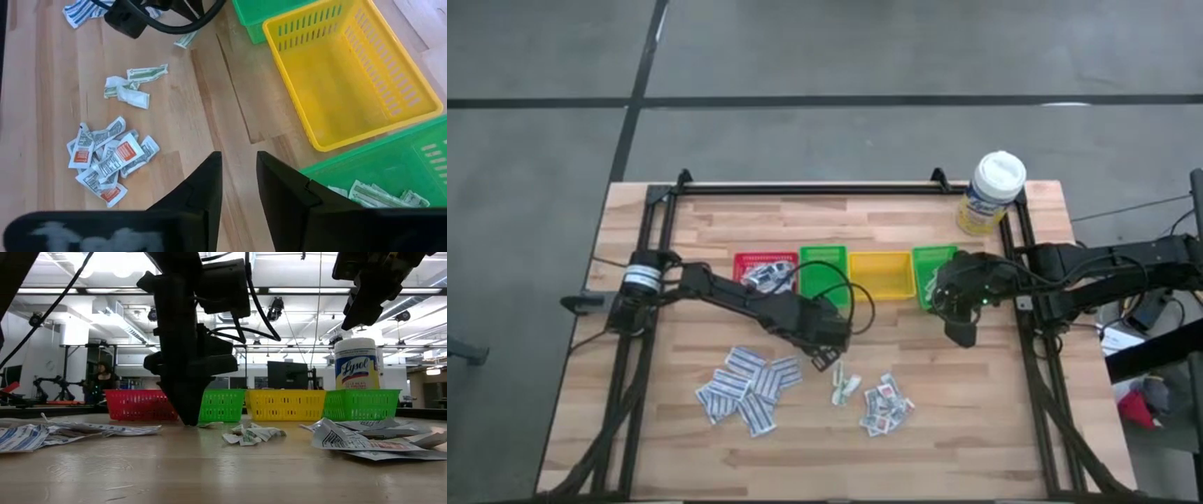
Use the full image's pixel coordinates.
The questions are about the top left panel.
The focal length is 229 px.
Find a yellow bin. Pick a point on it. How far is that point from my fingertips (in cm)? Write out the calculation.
Where the fingertips would meet: pixel (244, 163), depth: about 10.9 cm
Yellow bin: pixel (356, 70), depth: about 26.8 cm
Forward = object depth - fingertip depth = 26.8 - 10.9 = 15.9 cm
Right of the fingertips: about 14.9 cm
Down from the fingertips: about -8.3 cm
Distance = sqrt(forward^2 + right^2 + down^2) = sqrt(15.9^2 + 14.9^2 + (-8.3)^2) = 23.3 cm
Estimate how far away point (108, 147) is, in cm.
29.1
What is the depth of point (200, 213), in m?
0.054
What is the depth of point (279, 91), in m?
0.283
